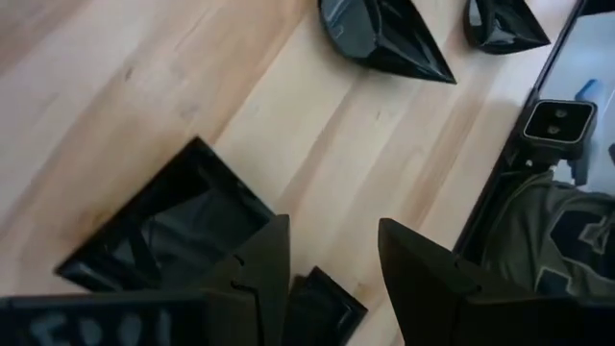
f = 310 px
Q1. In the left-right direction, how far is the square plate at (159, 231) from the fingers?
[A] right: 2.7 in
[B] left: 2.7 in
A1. B

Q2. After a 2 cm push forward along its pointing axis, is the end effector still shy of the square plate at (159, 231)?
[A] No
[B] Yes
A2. A

